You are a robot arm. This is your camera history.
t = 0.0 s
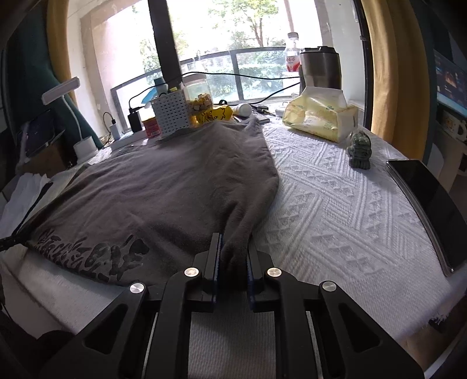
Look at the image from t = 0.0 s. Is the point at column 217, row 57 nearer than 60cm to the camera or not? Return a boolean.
False
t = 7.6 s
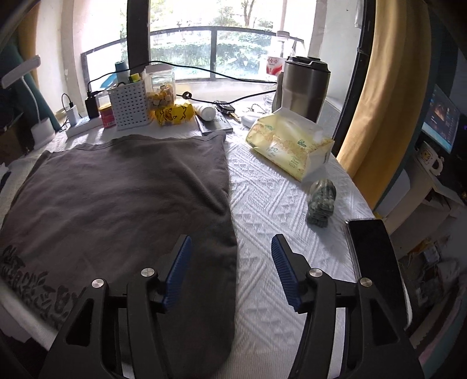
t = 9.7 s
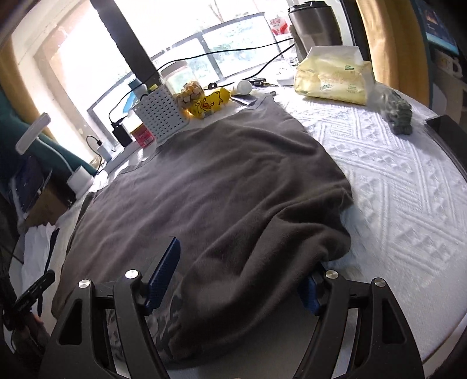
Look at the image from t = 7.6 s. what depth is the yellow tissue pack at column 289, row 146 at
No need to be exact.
Looks like 25cm.
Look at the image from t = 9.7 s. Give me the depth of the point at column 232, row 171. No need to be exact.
Estimated at 18cm.
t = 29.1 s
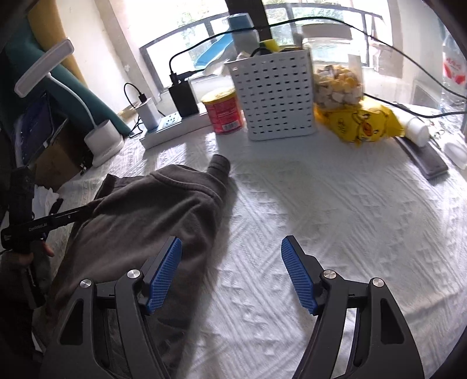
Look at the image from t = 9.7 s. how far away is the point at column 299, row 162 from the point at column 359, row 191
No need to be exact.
About 6cm, straight-line.
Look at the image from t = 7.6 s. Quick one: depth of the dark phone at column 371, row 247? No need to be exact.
It's roughly 16cm from the lens.
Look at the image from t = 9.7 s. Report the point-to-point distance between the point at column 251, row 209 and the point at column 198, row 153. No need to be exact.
That's roughly 13cm.
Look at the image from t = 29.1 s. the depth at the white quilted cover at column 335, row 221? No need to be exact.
Somewhere near 13cm.
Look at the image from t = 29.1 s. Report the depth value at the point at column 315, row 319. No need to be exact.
9cm.
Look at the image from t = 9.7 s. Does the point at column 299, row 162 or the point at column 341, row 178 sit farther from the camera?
Farther: the point at column 299, row 162
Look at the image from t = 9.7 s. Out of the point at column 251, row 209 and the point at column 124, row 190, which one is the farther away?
The point at column 124, row 190.
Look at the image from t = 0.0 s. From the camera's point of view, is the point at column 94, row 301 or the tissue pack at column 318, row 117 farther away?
I'd go with the tissue pack at column 318, row 117.
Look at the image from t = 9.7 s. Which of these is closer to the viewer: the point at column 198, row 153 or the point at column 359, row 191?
That would be the point at column 359, row 191.
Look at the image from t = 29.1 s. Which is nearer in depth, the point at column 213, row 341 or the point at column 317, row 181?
Pretty sure it's the point at column 213, row 341.
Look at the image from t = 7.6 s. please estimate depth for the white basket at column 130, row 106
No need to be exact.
I'd say 34cm.
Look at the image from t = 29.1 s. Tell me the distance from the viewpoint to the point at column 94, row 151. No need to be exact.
37cm, roughly.
